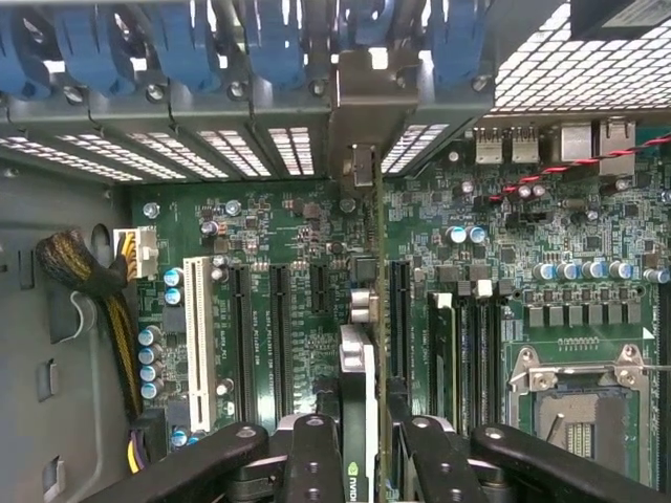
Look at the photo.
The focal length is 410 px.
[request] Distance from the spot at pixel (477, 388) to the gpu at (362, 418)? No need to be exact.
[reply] 110 mm
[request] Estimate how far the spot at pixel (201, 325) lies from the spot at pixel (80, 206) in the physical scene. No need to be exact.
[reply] 75 mm
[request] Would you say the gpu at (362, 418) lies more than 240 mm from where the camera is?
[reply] no
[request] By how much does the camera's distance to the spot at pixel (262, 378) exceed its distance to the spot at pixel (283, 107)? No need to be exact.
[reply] 109 mm
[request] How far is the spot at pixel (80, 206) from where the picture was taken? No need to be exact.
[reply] 177 mm
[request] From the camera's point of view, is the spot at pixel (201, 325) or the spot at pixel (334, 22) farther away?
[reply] the spot at pixel (201, 325)
